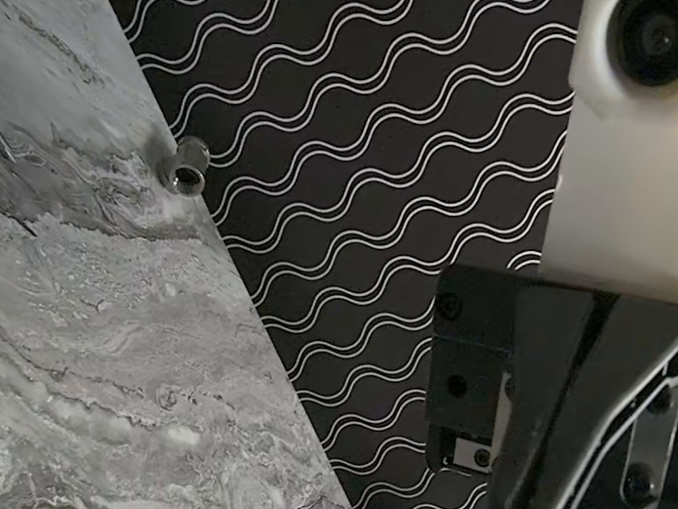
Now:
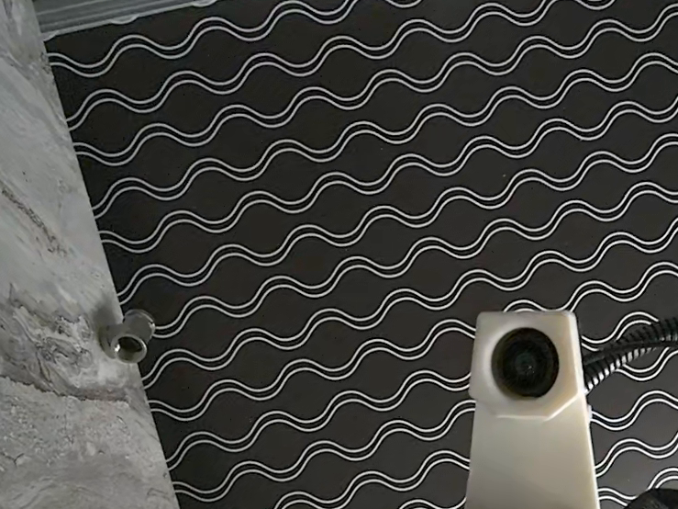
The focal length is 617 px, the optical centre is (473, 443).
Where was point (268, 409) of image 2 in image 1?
[340, 229]
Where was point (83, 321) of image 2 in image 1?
[136, 156]
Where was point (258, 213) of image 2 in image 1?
[294, 0]
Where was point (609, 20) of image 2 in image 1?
out of view
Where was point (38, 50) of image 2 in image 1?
out of view
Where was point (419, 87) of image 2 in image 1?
out of view
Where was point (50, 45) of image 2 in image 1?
out of view
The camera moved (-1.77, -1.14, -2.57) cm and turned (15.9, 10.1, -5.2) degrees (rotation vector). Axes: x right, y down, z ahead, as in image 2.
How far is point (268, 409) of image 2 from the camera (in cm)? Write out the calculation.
Match in image 1: (340, 229)
Lens distortion: small, but non-square pixels can throw off triangulation
Depth by eye ≈ 64.4 cm
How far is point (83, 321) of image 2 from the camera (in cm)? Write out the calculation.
Match in image 1: (136, 156)
Lens distortion: small, but non-square pixels can throw off triangulation
Depth by eye ≈ 49.9 cm
